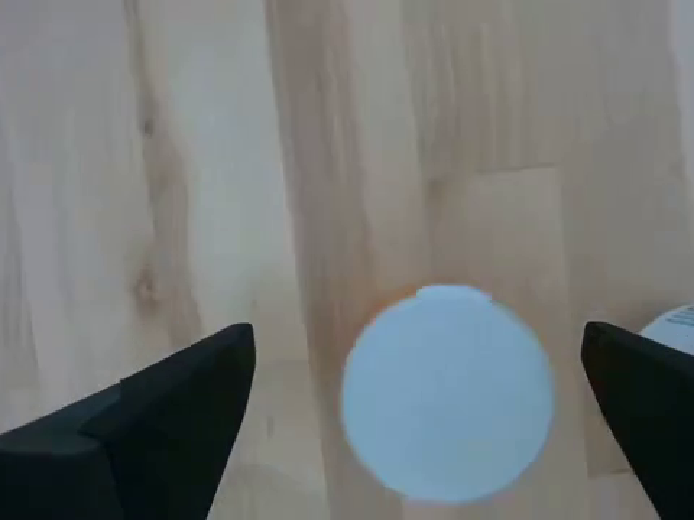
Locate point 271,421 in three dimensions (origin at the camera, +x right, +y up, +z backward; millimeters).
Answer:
(-26, -56, -165)

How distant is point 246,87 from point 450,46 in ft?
0.235

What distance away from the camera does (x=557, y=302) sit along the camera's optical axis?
0.161 metres

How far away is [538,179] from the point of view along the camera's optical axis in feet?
0.527

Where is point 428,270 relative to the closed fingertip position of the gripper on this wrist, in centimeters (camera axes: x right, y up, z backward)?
(1.1, 1.6, -5.4)

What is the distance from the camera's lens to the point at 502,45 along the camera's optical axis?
160 millimetres

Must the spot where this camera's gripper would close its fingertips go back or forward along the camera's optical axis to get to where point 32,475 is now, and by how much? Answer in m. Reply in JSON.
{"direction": "back", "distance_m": 0.058}

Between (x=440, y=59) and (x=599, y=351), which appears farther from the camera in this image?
(x=440, y=59)

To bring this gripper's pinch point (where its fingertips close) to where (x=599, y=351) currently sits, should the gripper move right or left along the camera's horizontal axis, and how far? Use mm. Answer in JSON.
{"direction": "right", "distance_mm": 37}

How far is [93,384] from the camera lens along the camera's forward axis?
0.166 m

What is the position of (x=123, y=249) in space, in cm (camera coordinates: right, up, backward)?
(-7.6, 0.4, -16.5)

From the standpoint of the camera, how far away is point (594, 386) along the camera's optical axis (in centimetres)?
9.9

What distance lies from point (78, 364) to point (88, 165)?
6.8 centimetres

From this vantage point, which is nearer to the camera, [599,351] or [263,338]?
[599,351]

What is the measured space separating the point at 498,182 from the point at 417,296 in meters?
0.078

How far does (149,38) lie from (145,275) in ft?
0.264

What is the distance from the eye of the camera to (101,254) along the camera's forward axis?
6.50 inches

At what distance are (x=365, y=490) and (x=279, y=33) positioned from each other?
162 millimetres

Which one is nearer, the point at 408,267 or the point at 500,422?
the point at 500,422

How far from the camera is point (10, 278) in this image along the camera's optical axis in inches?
6.54

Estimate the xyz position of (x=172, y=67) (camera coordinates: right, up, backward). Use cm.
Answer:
(-5.9, 6.6, -16.3)

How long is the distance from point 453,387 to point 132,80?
14.5 centimetres

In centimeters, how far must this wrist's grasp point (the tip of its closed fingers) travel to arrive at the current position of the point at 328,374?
6.4

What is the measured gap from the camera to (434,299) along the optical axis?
10.2 cm

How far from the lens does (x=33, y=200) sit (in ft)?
0.543
